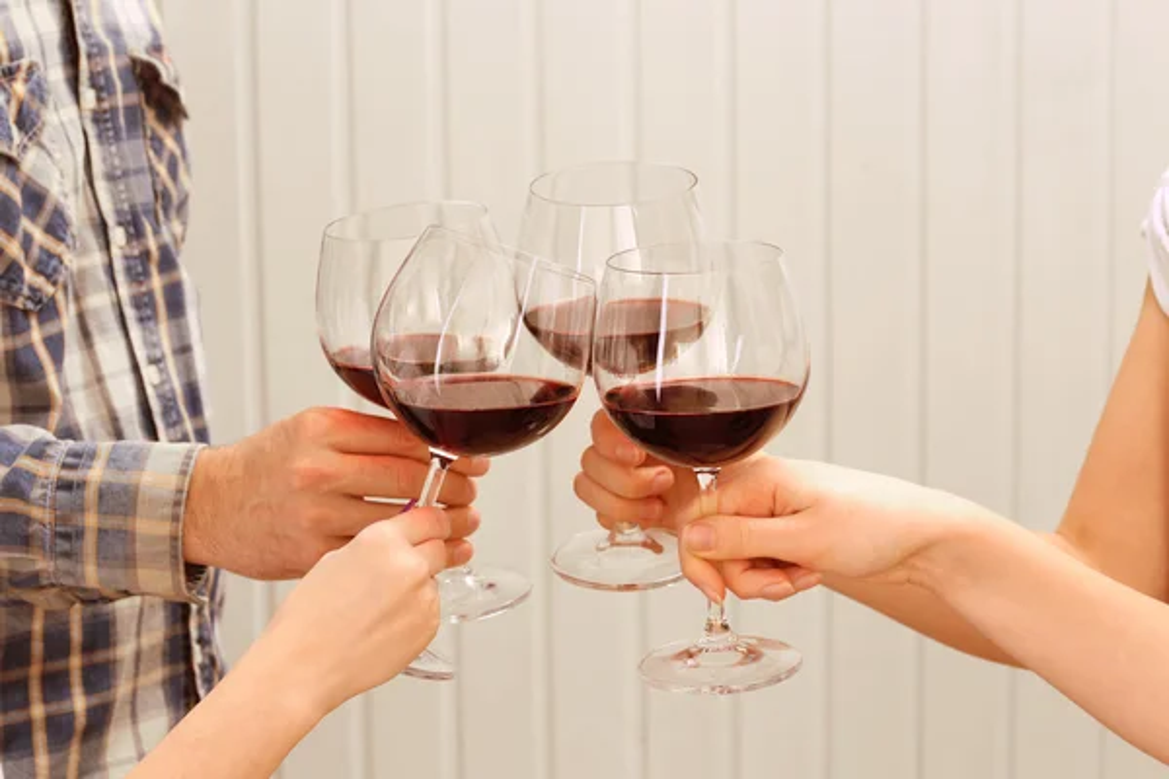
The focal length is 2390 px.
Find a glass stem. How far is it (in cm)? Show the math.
Position in the image: (714, 606)
Edge pixels: (706, 468), (717, 647)
Size in pixels = sqrt((717 - 706)^2 + (647 - 468)^2) = 179 px
Physical size: about 7.8 cm
Distance = focal length * physical size / size in pixels = 2390 * 7.8 / 179 = 104.1 cm
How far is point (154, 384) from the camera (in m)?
1.251
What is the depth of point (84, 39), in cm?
123.7
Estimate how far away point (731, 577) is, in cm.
102.9
